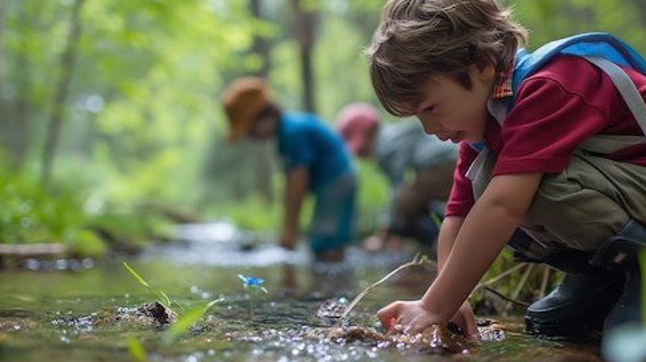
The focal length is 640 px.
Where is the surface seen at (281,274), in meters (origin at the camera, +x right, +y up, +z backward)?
(-0.26, -0.59, -3.99)

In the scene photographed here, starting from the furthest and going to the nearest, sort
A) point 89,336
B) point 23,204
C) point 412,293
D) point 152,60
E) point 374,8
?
1. point 374,8
2. point 152,60
3. point 23,204
4. point 412,293
5. point 89,336

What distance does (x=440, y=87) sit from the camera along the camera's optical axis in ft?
5.52

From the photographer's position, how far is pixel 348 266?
16.3ft

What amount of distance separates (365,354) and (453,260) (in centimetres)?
35

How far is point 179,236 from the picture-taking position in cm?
902

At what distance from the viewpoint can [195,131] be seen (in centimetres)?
1323

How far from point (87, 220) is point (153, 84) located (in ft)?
25.9

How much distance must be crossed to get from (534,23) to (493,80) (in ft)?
17.1

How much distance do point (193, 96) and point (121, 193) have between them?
4596 mm

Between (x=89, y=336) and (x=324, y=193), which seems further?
(x=324, y=193)

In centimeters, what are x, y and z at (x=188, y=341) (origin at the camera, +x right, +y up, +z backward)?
(-29, -35, -138)

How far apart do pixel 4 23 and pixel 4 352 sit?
5.49 metres

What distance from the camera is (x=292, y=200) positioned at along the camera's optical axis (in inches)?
234

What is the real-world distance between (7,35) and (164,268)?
112 inches

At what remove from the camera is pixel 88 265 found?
4136 mm

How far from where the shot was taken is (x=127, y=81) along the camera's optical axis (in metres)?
7.15

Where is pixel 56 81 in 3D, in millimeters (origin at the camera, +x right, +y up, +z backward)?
(-3285, 1223, -7940)

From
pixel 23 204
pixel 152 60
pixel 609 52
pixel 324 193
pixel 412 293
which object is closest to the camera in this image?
pixel 609 52

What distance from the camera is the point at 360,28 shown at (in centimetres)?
2048

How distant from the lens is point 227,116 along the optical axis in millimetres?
5952

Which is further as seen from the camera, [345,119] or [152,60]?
[152,60]

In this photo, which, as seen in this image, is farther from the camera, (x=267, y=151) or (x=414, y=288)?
(x=267, y=151)
